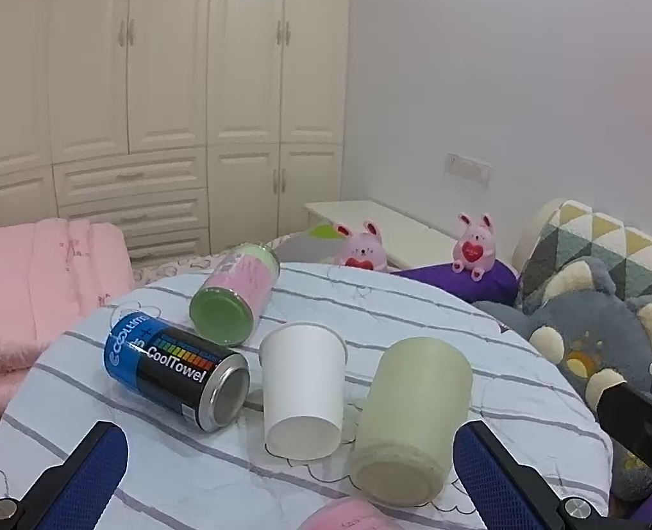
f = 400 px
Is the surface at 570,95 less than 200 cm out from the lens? Yes
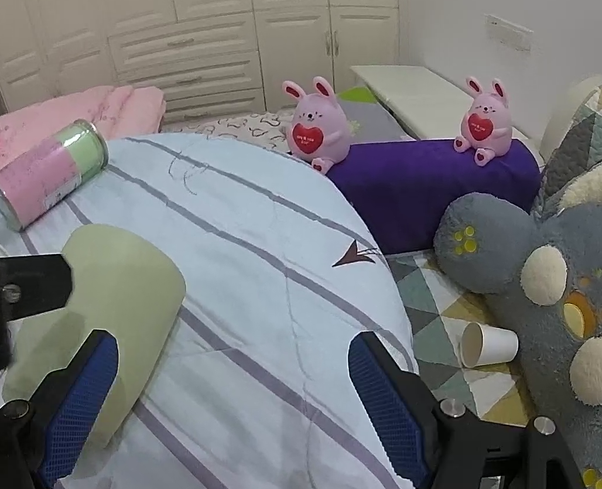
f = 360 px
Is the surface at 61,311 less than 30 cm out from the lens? Yes
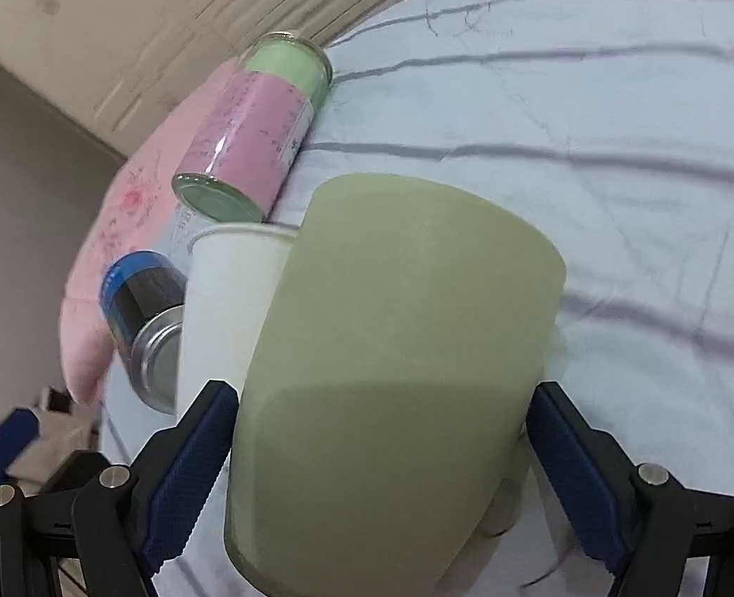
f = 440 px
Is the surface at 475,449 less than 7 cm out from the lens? No
